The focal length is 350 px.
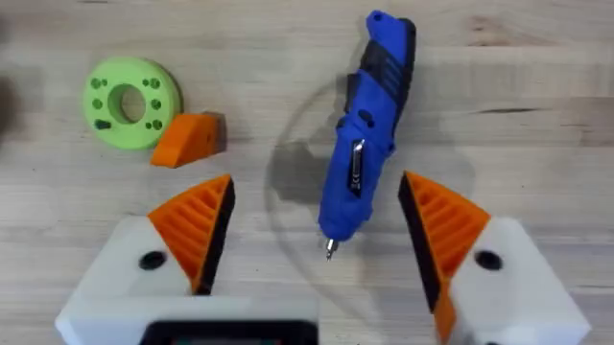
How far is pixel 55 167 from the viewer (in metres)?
0.367

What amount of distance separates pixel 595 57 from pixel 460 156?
145 millimetres

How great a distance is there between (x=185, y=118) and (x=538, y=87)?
31.9 centimetres

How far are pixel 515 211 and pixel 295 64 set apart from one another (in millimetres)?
257

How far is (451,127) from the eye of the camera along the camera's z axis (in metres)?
0.334

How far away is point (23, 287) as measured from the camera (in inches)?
15.41

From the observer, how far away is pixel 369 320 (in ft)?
1.213

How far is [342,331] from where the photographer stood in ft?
1.227

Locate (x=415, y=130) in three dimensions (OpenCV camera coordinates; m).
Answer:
(0.100, -0.035, 0.337)

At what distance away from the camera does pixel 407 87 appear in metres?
0.304

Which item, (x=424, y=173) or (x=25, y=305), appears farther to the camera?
(x=25, y=305)

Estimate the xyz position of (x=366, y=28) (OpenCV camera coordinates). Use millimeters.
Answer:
(52, -129, 326)

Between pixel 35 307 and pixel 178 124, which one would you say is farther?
pixel 35 307

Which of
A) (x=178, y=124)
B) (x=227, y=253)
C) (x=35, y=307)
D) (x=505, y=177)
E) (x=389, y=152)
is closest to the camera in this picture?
(x=178, y=124)

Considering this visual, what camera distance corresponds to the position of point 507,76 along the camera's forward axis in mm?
324

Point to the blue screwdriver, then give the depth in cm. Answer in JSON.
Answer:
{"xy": [365, 144], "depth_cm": 30.0}

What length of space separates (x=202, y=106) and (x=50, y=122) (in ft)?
0.532

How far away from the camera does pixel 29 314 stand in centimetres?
39.6
